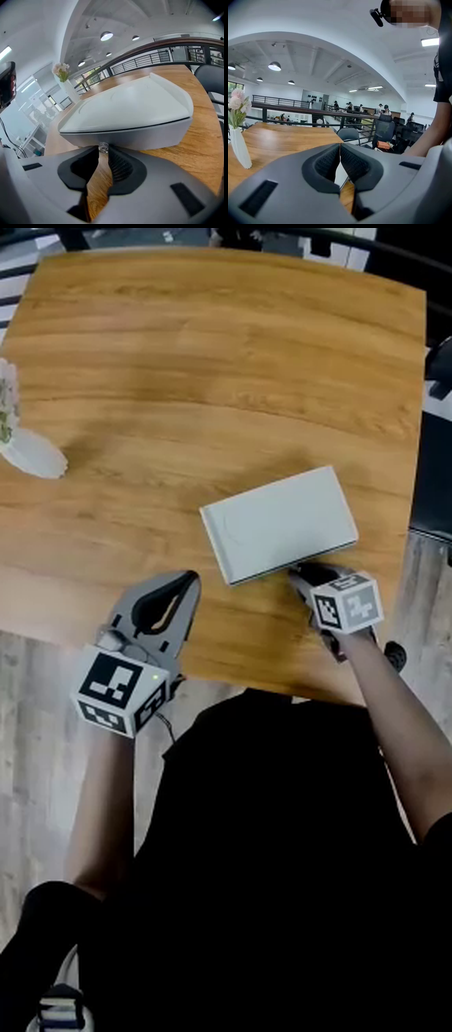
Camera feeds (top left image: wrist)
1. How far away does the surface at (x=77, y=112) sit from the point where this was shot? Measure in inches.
6.1 in.
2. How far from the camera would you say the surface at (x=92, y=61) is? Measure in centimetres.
517.9 cm.
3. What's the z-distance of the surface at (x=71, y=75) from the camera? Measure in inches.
188.8 in.
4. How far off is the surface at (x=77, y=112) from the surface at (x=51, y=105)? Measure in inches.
119.4 in.
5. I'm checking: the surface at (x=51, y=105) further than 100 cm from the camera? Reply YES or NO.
YES.
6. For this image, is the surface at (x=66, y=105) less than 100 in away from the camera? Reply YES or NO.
NO.
